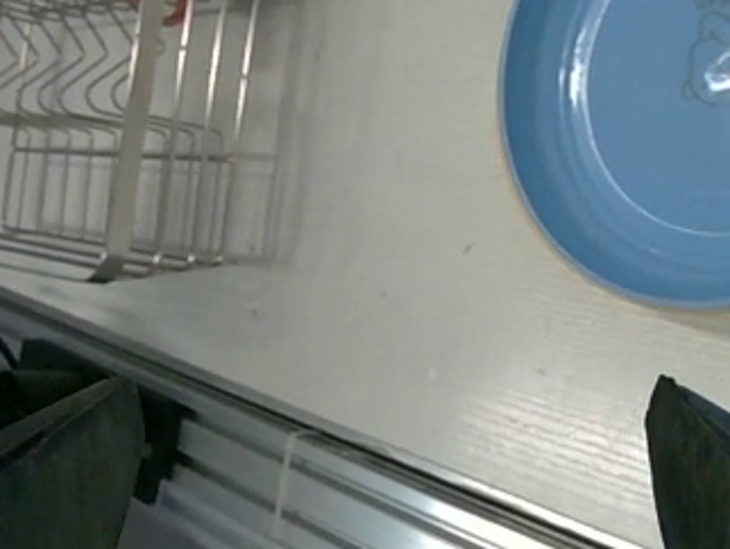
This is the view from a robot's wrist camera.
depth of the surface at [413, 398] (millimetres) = 462
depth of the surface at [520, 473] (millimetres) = 416
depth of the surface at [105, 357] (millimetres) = 650
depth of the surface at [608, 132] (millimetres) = 378
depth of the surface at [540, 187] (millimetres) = 388
